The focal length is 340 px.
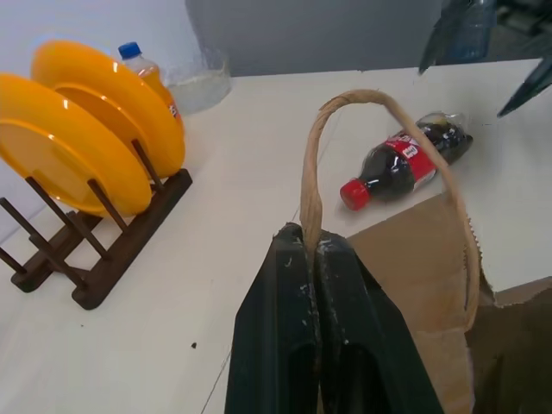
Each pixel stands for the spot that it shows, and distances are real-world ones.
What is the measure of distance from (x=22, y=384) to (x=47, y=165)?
0.665 ft

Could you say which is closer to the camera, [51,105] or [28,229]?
[51,105]

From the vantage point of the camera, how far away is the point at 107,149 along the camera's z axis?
0.305 m

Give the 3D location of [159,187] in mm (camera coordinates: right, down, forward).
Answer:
(-145, -27, 423)

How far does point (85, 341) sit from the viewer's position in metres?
0.311

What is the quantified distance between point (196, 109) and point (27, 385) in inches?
18.85

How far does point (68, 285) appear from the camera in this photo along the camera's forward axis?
368 millimetres

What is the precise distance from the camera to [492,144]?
1.230 ft

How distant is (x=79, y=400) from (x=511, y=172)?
1.460 ft

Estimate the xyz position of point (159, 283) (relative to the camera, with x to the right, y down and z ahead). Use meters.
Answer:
(-0.117, 0.075, 0.343)

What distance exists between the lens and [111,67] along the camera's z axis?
0.327 metres

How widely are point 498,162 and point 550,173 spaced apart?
45 mm

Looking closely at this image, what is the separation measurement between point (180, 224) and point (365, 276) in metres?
0.356

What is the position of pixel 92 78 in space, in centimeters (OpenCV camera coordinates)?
(-18.0, -12.9, 33.1)

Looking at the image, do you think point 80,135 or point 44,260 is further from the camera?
point 44,260

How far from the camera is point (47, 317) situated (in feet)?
1.122

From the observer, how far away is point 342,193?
13.50 inches

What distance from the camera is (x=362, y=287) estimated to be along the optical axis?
0.067m

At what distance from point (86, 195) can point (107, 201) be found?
1.56 inches

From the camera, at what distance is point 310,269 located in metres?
0.073

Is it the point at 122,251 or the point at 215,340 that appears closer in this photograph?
the point at 215,340
